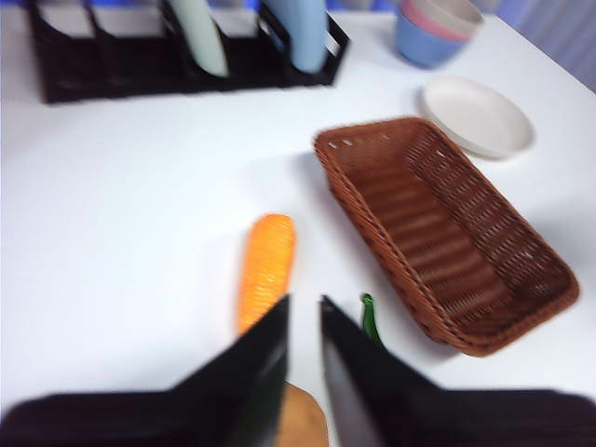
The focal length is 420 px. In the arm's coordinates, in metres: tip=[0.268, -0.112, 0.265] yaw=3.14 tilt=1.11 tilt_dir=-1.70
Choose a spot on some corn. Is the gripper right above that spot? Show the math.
Corn: pixel (265, 270)
Going straight down, the gripper lands: below the picture
Offset right in the picture ≈ 0.013 m
Offset up in the picture ≈ 0.150 m
Picture right, in the arm's axes = (cos(yaw), sin(yaw)) = (cos(3.14), sin(3.14)) = (-1.000, 0.002)
Picture up, in the arm's axes = (-sin(yaw), cos(yaw)) = (-0.002, -1.000)
Move = offset right × picture right + offset up × picture up = 0.013 × (-1.000, 0.002) + 0.150 × (-0.002, -1.000) = (-0.013, -0.150) m
Target = tip + move = (0.268, -0.112) + (-0.013, -0.150) = (0.255, -0.262) m
Length of the move = √((-0.013)² + (-0.150)²) = 0.151 m
Lined up (within 0.02 m)? 0.151 ≥ 0.02, so no
